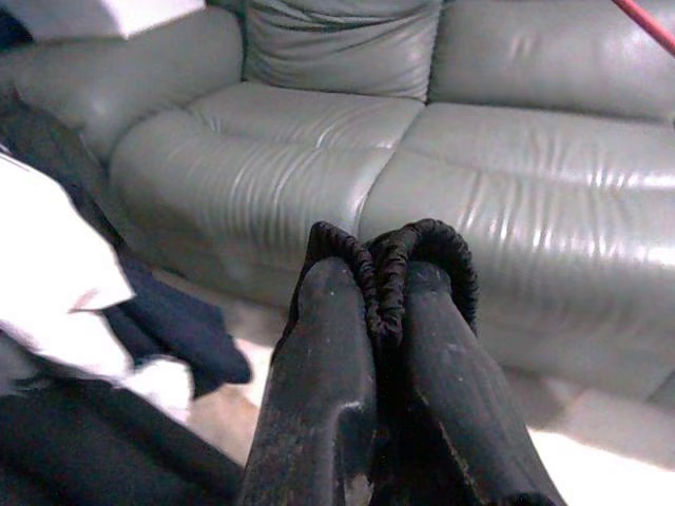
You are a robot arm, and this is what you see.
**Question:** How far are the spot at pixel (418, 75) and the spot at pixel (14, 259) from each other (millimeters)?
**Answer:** 882 mm

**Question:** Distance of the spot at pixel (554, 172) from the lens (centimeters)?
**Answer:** 68.5 cm

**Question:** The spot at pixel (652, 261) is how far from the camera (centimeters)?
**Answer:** 52.5 cm

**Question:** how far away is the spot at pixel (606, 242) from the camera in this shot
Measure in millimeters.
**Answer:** 546 mm

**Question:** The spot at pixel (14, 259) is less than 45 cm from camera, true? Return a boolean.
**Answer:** true

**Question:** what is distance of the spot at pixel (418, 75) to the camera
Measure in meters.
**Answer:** 0.933 m

